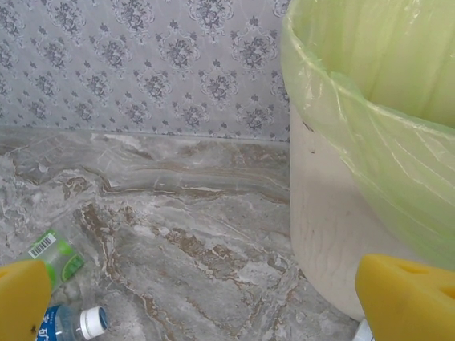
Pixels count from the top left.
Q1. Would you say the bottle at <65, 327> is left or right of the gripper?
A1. left

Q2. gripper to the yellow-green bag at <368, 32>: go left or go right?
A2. right

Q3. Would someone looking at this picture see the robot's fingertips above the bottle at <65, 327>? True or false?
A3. true

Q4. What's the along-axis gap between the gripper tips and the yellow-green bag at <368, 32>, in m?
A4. 0.277

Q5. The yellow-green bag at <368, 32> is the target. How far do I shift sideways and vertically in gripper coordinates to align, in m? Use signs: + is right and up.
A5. (0.177, 0.048)

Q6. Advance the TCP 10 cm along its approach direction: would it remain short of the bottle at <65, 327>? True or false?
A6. true

